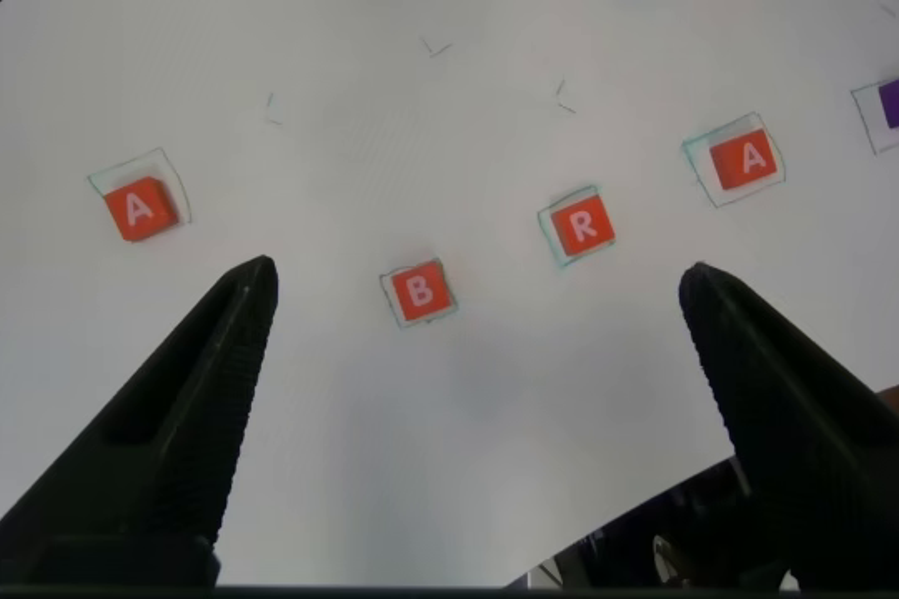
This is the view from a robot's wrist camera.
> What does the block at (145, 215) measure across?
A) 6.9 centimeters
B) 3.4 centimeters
B
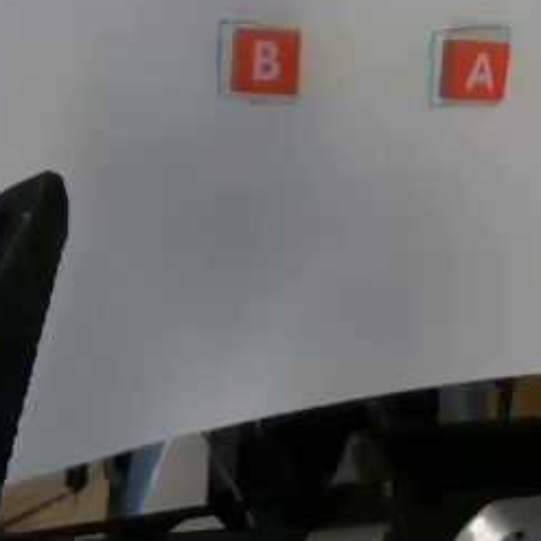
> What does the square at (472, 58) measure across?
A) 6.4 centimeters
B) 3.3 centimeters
B
